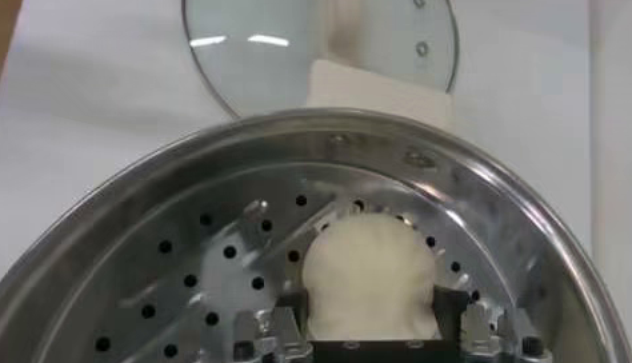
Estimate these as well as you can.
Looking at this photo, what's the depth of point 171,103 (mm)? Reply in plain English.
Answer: Its depth is about 411 mm.
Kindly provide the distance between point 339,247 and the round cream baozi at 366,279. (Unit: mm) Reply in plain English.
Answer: Straight line: 22 mm.
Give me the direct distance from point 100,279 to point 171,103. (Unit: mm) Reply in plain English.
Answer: Just about 222 mm.
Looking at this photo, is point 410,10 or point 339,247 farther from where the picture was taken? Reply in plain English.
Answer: My answer is point 410,10.
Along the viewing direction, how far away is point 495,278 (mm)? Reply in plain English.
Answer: Somewhere near 266 mm.
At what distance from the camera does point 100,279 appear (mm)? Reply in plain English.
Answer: It's about 225 mm away.
